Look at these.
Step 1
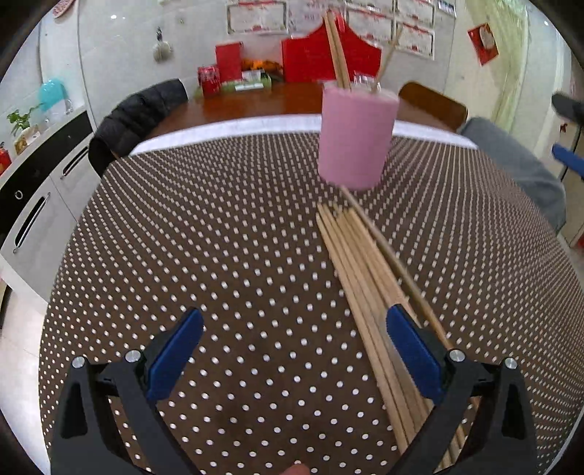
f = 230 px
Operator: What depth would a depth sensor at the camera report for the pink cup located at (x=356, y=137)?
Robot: 20.1 cm.
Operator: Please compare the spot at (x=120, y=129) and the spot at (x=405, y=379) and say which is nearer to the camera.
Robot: The spot at (x=405, y=379).
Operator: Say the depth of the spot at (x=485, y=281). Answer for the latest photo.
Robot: 15.3 cm.
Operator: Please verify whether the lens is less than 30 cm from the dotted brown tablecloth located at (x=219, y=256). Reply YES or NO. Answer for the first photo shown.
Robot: YES.
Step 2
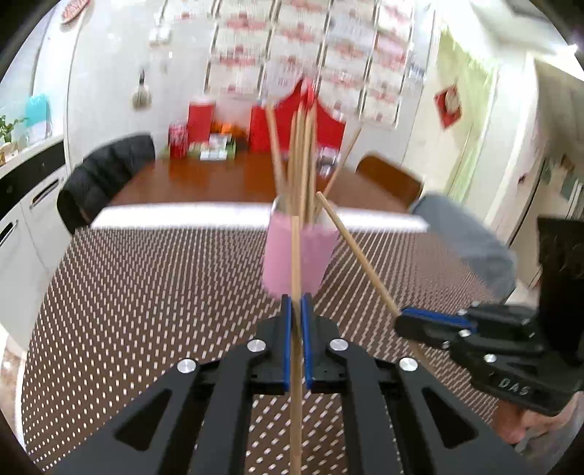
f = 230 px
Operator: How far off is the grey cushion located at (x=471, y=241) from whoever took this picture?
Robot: 52.0 cm.
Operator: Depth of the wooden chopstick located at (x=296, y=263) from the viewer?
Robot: 14.1 cm.
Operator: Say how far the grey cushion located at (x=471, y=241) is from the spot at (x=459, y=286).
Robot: 25.5 cm.
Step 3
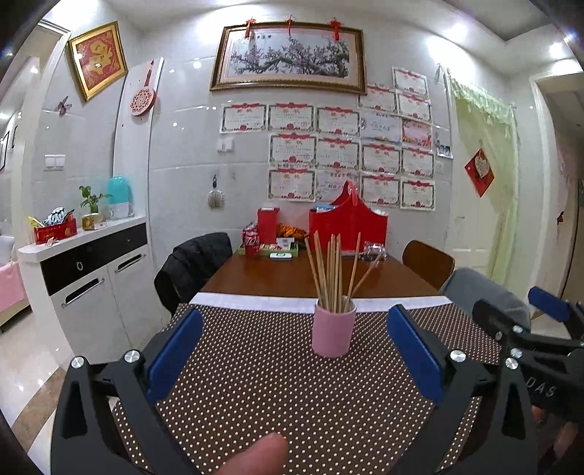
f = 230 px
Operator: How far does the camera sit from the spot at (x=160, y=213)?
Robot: 130.9 cm.
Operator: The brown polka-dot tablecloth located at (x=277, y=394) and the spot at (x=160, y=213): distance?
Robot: 139.3 cm.
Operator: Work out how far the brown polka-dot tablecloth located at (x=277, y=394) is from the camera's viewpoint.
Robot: 31.8 cm.
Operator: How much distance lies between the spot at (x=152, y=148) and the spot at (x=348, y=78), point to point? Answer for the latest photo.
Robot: 135.5 cm.
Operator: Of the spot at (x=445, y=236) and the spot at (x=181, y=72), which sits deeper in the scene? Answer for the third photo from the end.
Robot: The spot at (x=181, y=72).
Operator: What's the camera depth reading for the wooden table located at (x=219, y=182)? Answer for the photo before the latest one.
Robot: 55.8 cm.
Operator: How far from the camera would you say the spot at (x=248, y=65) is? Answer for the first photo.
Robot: 72.1 cm.
